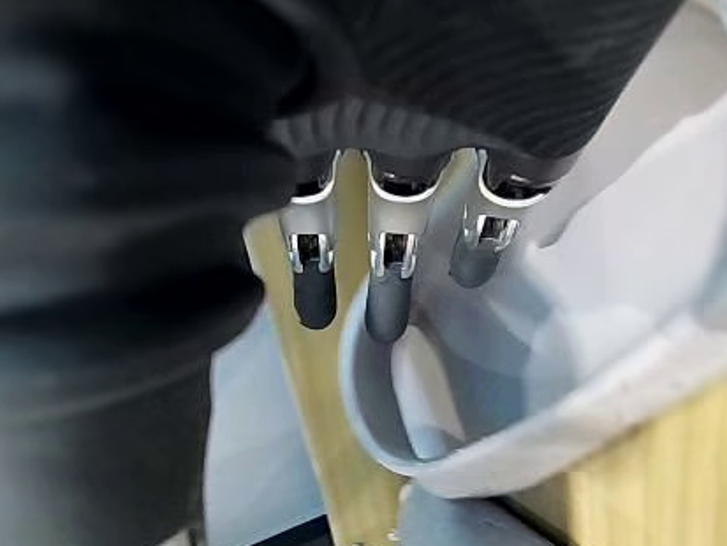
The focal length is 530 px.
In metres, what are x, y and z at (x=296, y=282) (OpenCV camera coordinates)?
(-0.021, 0.003, 0.167)

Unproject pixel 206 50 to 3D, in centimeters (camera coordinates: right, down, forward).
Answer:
(-1.3, -1.8, 4.7)

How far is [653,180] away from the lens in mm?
137

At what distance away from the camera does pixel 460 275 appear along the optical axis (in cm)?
16.3

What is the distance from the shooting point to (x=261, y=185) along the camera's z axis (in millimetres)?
58

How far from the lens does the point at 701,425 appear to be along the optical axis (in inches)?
5.23

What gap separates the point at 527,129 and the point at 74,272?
64 mm

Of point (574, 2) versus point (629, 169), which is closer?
point (574, 2)

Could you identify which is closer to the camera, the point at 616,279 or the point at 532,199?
the point at 532,199

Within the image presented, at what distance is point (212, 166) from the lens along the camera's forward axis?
50mm

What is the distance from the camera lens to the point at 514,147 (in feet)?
0.280

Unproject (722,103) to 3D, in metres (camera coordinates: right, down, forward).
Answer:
(0.076, -0.035, 0.120)

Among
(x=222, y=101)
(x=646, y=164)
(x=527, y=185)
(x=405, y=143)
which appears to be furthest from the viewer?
(x=646, y=164)

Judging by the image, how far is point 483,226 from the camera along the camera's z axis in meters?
0.137

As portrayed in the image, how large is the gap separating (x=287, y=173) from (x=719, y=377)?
0.114 metres

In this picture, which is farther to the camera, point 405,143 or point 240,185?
point 405,143

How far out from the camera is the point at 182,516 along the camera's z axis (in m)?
0.057

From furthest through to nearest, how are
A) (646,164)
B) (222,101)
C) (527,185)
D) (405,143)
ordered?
1. (646,164)
2. (527,185)
3. (405,143)
4. (222,101)

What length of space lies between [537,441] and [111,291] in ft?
0.423

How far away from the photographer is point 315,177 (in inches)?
4.97

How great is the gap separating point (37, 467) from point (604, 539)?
18.4 centimetres

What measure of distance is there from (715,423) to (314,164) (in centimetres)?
11.6
